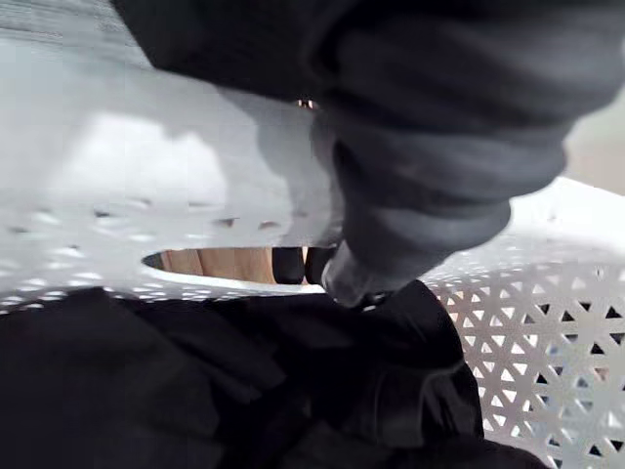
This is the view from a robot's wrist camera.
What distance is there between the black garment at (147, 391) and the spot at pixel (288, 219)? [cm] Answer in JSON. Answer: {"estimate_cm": 9.0}
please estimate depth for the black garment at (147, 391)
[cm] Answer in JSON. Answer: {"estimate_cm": 10.9}
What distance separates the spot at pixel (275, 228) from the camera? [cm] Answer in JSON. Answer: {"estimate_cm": 7.6}
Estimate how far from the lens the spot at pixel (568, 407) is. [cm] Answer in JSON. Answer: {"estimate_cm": 18.1}
